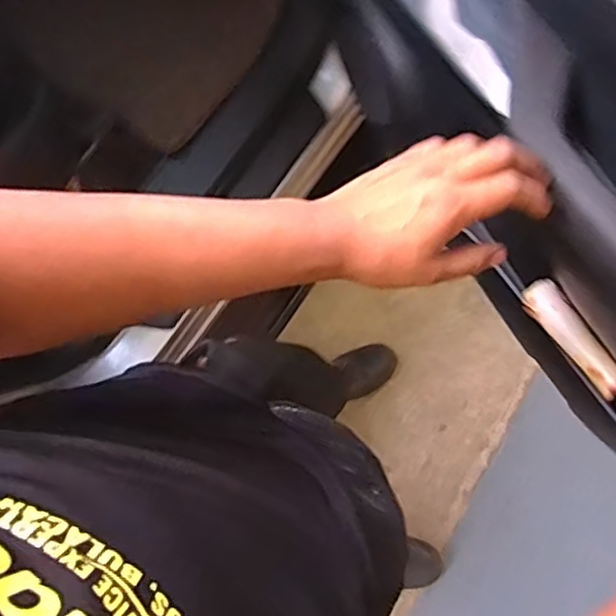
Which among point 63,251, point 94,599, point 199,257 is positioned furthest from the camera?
point 199,257

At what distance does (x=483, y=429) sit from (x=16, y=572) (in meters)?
1.339

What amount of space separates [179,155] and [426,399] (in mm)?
781

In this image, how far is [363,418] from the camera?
1.449 meters

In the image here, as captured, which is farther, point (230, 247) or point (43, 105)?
point (43, 105)

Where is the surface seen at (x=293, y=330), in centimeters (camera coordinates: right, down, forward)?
(-2.1, 5.7, 154.0)

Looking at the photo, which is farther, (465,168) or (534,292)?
(534,292)

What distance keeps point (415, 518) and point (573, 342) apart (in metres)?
0.849

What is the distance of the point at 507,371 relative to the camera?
4.625 feet

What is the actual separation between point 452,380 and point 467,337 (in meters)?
0.115

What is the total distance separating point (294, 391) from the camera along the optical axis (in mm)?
1291

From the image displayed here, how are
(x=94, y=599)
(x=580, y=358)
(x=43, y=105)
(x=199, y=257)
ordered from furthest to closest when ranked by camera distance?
(x=43, y=105)
(x=580, y=358)
(x=199, y=257)
(x=94, y=599)

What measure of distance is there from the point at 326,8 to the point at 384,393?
82.9cm

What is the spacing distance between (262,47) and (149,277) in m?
0.823

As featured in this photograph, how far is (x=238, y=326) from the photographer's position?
120.5 cm

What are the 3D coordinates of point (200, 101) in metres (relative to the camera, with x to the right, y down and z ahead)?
(-0.162, -0.336, 1.079)

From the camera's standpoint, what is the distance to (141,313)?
370 millimetres

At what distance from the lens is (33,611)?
16.2 centimetres

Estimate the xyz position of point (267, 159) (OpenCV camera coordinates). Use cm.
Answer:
(-5.8, -25.9, 112.6)

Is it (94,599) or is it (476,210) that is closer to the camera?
(94,599)

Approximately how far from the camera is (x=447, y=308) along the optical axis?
1.457 meters

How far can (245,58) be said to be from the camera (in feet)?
3.514

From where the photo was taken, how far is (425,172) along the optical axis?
405mm
